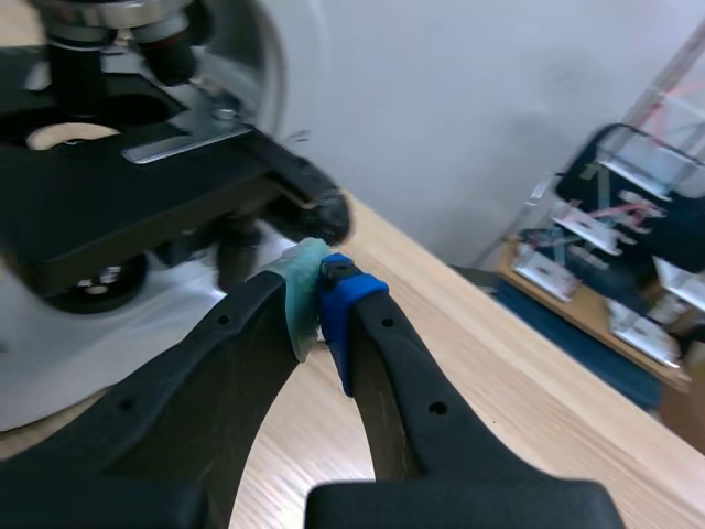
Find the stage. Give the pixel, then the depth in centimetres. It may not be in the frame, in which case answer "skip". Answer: (x=122, y=189), 17.5 cm
